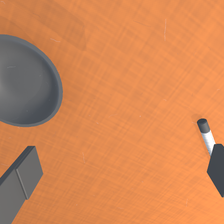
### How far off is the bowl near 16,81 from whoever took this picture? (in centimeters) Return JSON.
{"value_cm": 16.8}

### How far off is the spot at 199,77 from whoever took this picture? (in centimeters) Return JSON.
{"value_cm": 16.1}

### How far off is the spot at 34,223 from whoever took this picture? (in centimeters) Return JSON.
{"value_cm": 26.8}

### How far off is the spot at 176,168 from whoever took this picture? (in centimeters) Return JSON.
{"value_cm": 21.2}

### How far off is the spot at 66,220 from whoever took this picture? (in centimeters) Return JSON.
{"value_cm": 26.3}

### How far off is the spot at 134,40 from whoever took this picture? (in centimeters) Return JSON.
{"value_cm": 15.0}

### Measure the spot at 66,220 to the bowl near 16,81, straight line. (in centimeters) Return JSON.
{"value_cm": 21.9}

